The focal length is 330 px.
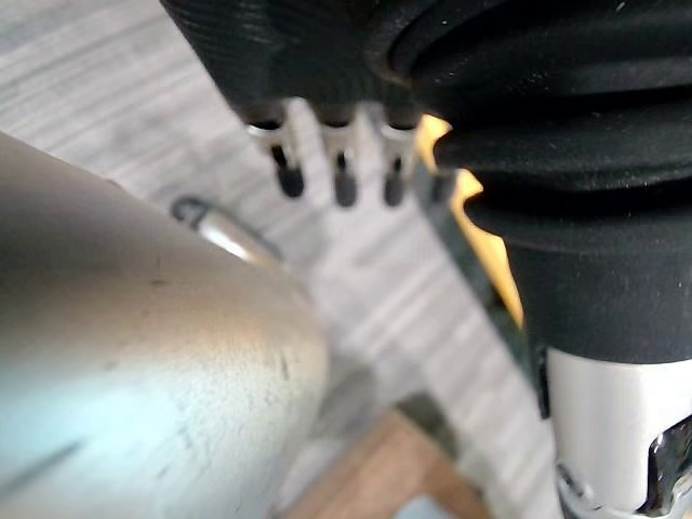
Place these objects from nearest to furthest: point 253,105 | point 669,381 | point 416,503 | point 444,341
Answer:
point 669,381 < point 253,105 < point 416,503 < point 444,341

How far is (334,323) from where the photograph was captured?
1.961 feet

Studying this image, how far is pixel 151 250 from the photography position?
0.078 m

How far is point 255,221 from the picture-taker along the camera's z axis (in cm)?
54.6

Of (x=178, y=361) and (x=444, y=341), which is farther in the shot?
(x=444, y=341)

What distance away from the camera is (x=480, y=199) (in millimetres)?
73

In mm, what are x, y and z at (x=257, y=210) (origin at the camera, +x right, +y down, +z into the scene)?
(-160, -97, 547)

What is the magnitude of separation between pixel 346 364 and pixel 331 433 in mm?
124

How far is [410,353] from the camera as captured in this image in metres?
0.654

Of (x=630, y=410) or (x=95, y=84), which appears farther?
(x=95, y=84)

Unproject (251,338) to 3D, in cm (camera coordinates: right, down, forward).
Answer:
(-2.9, 2.0, 9.3)

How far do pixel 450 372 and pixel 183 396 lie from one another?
27.32 inches

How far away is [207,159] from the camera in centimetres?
51.9

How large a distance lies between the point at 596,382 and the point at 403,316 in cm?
58.5

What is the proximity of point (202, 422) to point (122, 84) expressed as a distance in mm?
590

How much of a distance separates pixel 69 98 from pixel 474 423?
90.6 centimetres

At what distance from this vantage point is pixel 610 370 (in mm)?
66

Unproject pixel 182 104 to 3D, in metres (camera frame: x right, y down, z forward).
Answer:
(-0.263, -0.251, 0.507)

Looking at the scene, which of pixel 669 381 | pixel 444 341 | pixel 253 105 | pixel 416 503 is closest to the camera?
pixel 669 381

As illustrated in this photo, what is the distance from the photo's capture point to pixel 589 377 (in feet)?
0.229

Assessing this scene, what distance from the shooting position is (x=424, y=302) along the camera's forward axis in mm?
664

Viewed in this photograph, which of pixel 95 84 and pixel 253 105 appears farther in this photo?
pixel 95 84

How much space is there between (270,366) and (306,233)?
493 mm
